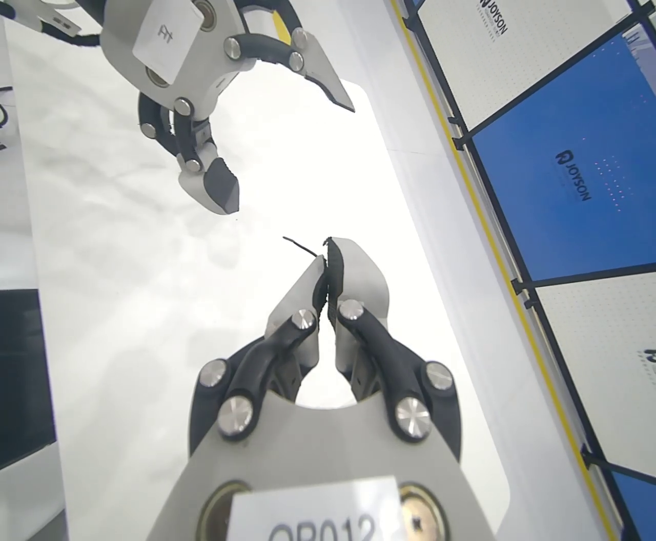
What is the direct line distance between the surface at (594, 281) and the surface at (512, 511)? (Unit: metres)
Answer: Close to 1.612 m.
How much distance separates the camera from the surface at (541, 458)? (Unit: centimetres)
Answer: Approximately 161.4 cm.
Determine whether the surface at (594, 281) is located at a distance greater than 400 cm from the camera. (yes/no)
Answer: No
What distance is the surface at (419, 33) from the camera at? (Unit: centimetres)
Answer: It's 235.8 cm away.
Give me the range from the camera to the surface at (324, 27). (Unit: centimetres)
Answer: It's about 172.4 cm away.
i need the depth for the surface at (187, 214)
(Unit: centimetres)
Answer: Roughly 29.8 cm.
